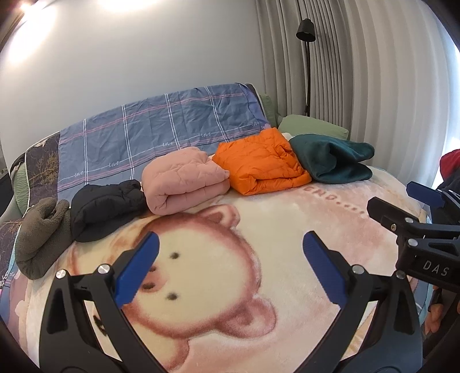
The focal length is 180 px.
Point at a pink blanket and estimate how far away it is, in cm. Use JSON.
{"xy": [181, 179], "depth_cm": 39.3}
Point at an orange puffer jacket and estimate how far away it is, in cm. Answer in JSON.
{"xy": [262, 163], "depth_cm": 49.3}
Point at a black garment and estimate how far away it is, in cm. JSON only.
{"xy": [99, 210], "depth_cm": 31.3}
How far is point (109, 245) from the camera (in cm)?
32.2
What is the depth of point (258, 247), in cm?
31.6
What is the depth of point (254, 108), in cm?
125.9
